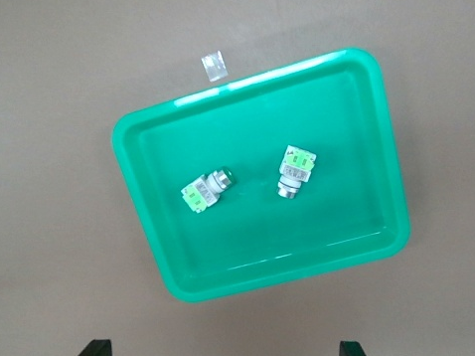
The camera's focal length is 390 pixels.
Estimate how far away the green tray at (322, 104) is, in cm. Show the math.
Real span ≈ 32.6 cm
Edge pixels: (139, 217), (394, 144)
Apparent span = sqrt((394 - 139)^2 + (217 - 144)^2) = 265 px
Distance = focal length * real span / apparent span = 390 * 32.6 / 265 = 48.0 cm
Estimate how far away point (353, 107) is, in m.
0.478
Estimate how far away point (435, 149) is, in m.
0.489
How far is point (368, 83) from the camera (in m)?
0.446
